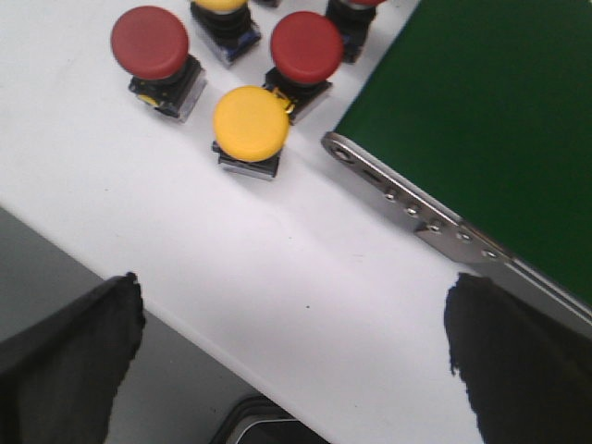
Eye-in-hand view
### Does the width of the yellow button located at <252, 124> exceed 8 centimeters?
no

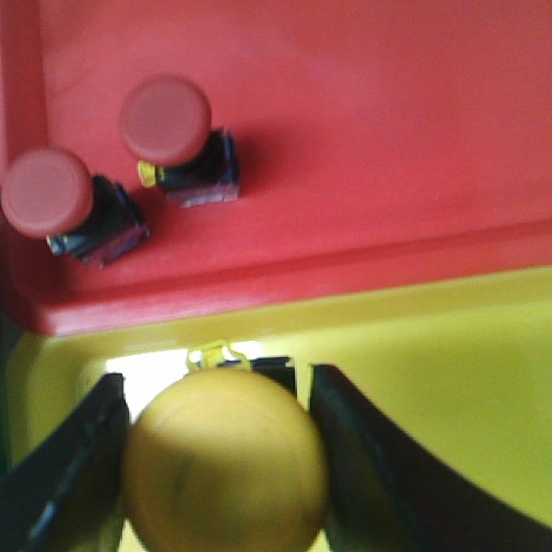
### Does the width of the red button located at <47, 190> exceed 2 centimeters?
yes

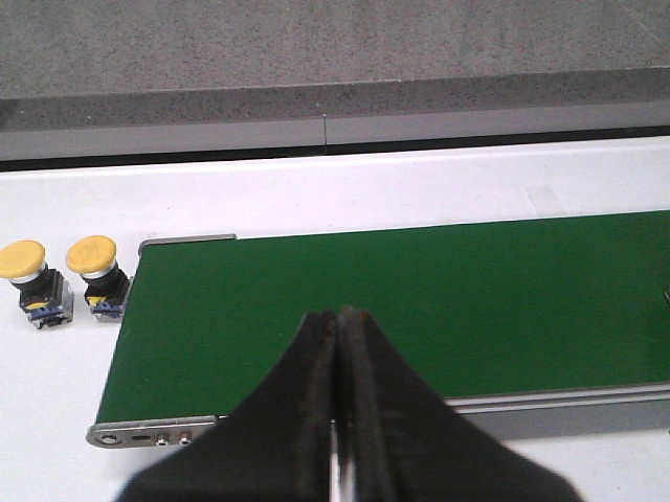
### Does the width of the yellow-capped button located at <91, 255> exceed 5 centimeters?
no

